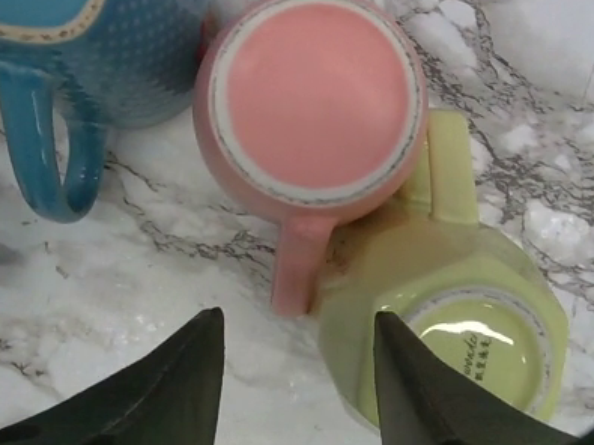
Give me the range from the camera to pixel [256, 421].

Its depth is about 273 millimeters.

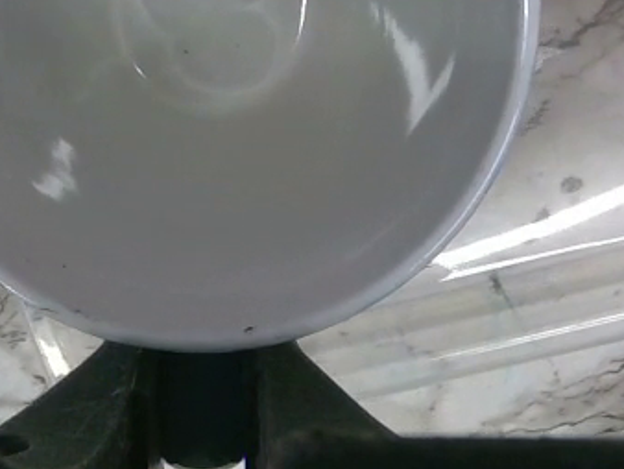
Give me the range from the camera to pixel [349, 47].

Its depth is about 106 millimeters.

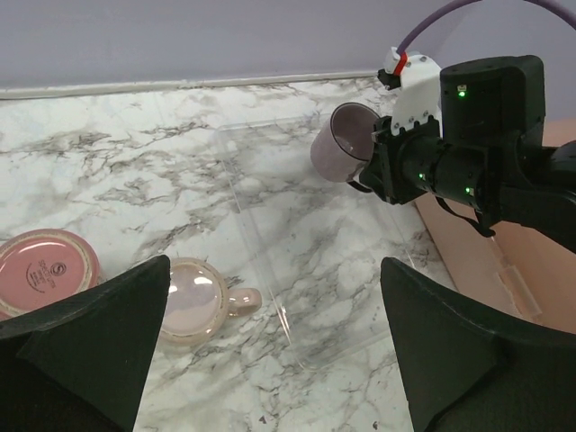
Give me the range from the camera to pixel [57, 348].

Its depth is about 77 millimeters.

